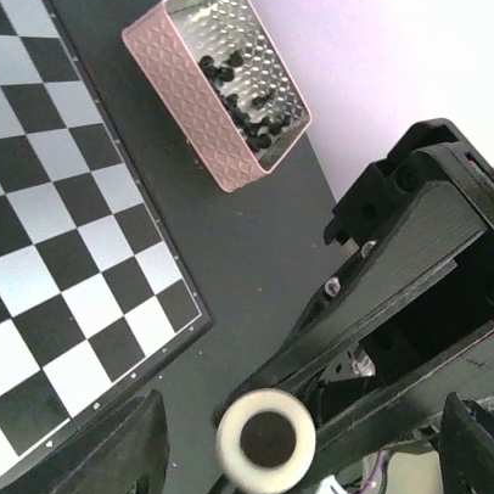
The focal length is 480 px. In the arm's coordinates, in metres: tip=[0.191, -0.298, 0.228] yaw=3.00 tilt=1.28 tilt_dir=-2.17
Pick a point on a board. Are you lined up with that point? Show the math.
Board: pixel (55, 297)
Spot straight below the gripper: (305, 423)
Error right in the picture ≈ 0.034 m, after correcting for the viewing angle (in raw pixels, the point is left of the landing spot)
Error up in the picture ≈ 0.106 m
Picture right, in the arm's axes = (cos(yaw), sin(yaw)) = (cos(3.00), sin(3.00)) = (-0.990, 0.141)
Picture up, in the arm's axes = (-sin(yaw), cos(yaw)) = (-0.141, -0.990)
Move = error right × picture right + error up × picture up = 0.034 × (-0.990, 0.141) + 0.106 × (-0.141, -0.990) = (-0.049, -0.100) m
New position = tip + move = (0.191, -0.298) + (-0.049, -0.100) = (0.142, -0.398) m
Distance to move = √((-0.049)² + (-0.100)²) = 0.111 m
Lined up (within 0.02 m)? 0.111 ≥ 0.02, so no
